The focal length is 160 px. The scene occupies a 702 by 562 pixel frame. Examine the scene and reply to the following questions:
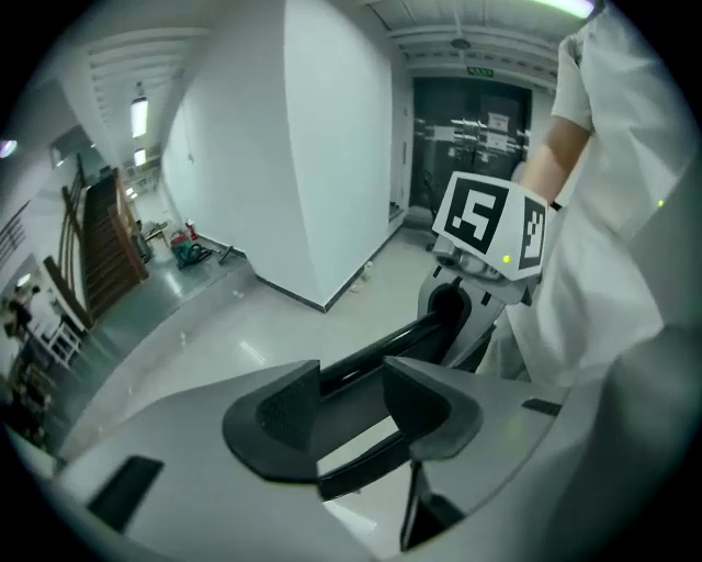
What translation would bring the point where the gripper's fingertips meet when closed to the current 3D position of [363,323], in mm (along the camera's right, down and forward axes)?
(72, 305, 1191)

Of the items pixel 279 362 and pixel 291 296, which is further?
pixel 291 296

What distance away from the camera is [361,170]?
49.09 inches

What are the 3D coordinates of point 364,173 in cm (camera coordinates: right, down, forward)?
(9.6, -91.3, 130.3)

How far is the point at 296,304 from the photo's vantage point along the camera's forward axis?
1.495 metres

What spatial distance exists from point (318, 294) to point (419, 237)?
6.203 feet

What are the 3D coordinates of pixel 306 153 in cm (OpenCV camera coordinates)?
(-25.4, -67.8, 75.2)

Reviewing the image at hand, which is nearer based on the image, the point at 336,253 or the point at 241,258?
the point at 336,253

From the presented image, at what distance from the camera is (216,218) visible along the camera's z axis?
5.335 feet

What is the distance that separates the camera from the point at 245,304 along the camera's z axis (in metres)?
1.507

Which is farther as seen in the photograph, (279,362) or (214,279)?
(214,279)

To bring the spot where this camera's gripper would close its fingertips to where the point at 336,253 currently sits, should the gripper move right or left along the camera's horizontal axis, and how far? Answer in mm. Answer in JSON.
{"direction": "left", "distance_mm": 147}

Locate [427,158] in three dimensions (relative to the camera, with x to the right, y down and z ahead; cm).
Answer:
(129.4, -211.6, 240.4)

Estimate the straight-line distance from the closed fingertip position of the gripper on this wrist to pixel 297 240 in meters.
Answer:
1.055

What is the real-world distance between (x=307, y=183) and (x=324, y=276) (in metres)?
0.657

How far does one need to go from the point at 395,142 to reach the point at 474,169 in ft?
4.696

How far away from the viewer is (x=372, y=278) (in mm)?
1730

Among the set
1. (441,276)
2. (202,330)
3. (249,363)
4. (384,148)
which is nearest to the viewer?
(441,276)

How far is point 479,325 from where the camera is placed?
128 millimetres

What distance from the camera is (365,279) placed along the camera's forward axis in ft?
5.622

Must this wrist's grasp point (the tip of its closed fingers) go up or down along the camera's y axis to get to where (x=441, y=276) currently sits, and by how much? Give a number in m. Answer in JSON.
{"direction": "up", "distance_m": 0.056}

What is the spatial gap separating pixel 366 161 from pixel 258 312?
1.690 meters

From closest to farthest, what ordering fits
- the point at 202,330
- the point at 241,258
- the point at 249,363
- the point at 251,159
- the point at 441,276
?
the point at 441,276 → the point at 251,159 → the point at 249,363 → the point at 202,330 → the point at 241,258

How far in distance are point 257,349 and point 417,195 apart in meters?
3.305

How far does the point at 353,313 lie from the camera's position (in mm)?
1385

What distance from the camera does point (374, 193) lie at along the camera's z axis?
1559mm

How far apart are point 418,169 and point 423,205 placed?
26.53 inches
